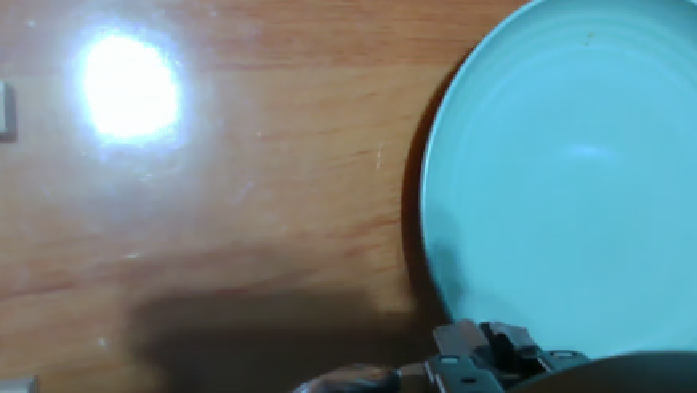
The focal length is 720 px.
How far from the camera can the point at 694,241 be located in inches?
14.06

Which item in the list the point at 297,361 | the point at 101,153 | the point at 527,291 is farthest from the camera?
the point at 527,291

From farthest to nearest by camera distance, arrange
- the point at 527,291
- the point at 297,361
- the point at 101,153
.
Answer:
1. the point at 527,291
2. the point at 297,361
3. the point at 101,153

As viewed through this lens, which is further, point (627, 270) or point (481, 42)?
point (627, 270)

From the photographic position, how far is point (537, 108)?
336 mm

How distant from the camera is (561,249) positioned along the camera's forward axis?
0.339m

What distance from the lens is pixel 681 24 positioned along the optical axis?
1.114 feet

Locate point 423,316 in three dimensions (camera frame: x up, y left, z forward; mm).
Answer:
(-54, -34, 328)

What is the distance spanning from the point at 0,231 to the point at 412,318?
6.81 inches

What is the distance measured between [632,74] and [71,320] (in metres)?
0.274

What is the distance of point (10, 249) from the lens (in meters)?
0.282

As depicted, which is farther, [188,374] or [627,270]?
[627,270]

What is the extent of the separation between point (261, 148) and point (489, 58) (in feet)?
0.352

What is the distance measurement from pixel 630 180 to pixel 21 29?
0.277m

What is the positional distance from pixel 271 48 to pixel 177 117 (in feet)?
0.163

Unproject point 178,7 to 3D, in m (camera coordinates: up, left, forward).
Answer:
(0.078, 0.070, 0.298)

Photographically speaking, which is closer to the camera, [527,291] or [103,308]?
[103,308]

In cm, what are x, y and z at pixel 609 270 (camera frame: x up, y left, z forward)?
(-3.5, -12.4, 34.6)

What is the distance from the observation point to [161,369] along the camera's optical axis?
29.7cm

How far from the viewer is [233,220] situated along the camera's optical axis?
0.999 ft

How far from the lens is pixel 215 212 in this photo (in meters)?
0.303

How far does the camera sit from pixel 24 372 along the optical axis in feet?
0.930

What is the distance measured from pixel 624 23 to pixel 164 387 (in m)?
0.261
